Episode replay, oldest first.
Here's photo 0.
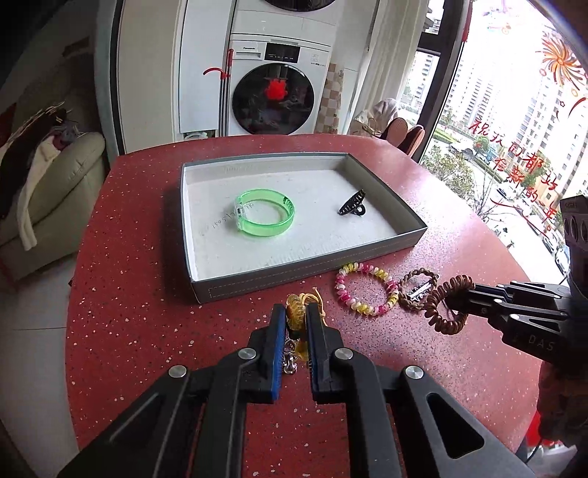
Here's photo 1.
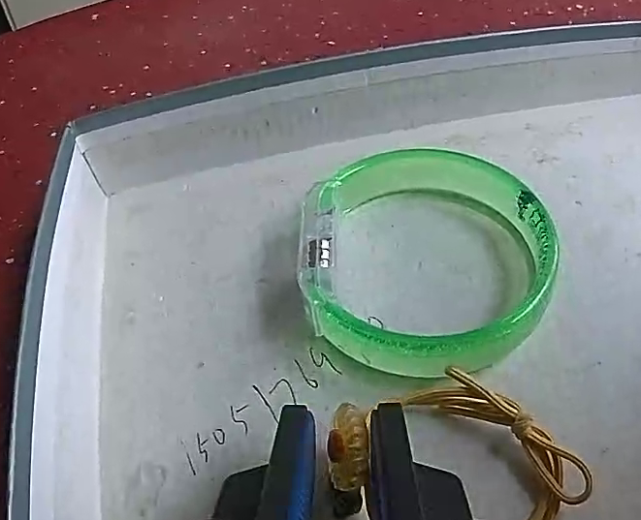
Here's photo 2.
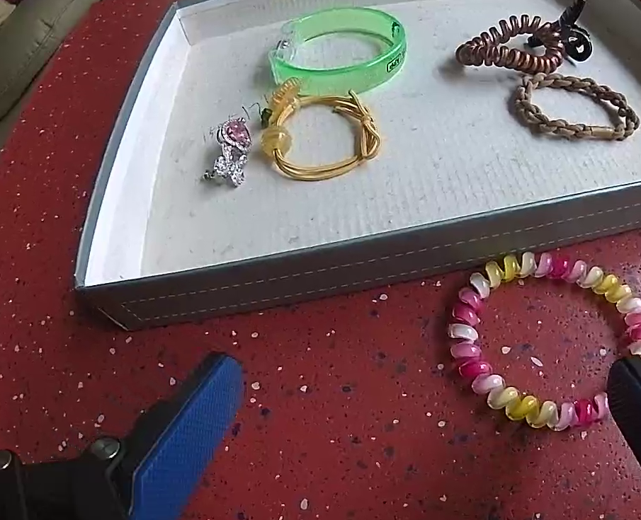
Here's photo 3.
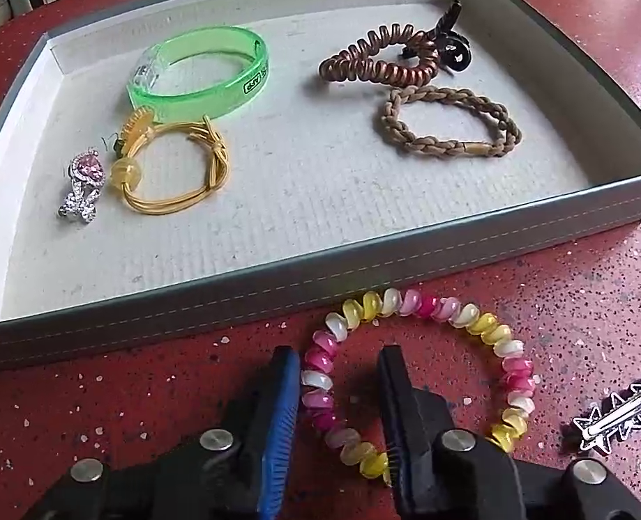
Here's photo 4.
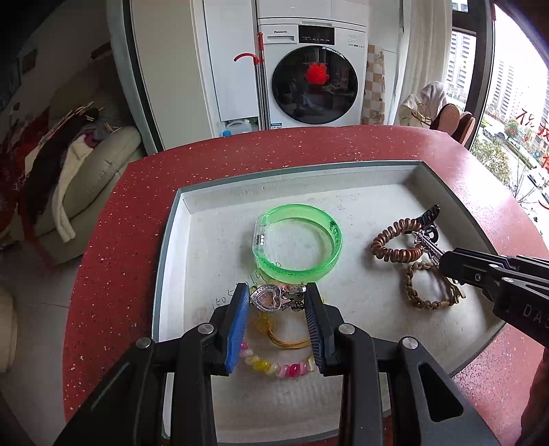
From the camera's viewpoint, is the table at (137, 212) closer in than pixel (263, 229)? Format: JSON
{"value": false}
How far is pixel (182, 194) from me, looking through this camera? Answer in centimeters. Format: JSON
{"value_cm": 19.3}
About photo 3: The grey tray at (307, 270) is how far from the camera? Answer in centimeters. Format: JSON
{"value_cm": 11.5}
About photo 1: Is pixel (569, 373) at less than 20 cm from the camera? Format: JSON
{"value": true}
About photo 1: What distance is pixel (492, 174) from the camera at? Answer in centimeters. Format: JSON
{"value_cm": 17.4}
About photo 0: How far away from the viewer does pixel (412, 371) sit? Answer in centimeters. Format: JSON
{"value_cm": 6.2}
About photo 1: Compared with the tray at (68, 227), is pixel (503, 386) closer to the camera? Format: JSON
{"value": true}
